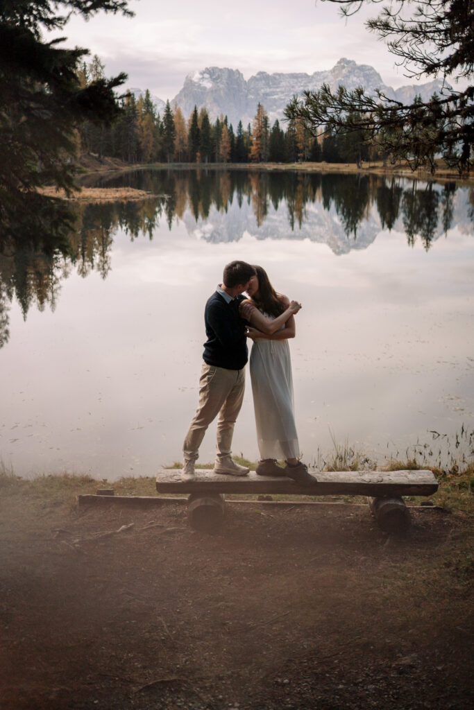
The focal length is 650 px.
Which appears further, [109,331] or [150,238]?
[150,238]

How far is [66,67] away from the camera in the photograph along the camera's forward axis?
5.80 m

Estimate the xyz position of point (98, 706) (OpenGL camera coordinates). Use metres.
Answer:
(-0.87, -2.23, -4.10)

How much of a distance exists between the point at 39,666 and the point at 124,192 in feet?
180

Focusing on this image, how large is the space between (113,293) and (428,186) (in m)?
51.5

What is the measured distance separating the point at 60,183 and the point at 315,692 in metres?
4.99

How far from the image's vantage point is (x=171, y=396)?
1205 centimetres

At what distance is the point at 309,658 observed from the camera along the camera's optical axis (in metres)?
4.60

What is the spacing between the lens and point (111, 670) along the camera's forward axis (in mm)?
4453

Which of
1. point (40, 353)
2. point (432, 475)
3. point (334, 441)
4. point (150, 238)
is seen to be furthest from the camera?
point (150, 238)

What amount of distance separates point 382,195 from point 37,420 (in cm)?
4890

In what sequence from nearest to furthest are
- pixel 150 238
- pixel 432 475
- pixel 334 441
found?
1. pixel 432 475
2. pixel 334 441
3. pixel 150 238

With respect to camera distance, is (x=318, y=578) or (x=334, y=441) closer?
(x=318, y=578)

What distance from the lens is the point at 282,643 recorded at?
4.76 metres

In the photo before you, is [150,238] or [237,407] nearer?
[237,407]

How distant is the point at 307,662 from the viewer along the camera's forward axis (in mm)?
4559

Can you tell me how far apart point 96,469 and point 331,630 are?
524cm

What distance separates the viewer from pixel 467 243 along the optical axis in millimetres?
31203

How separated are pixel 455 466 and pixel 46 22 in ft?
24.2

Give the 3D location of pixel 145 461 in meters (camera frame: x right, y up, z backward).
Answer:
(-1.36, -1.58, -9.61)

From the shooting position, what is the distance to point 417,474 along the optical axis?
6.71 m

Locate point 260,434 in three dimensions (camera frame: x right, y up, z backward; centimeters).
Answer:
(23, -79, -642)

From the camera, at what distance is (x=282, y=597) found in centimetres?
535
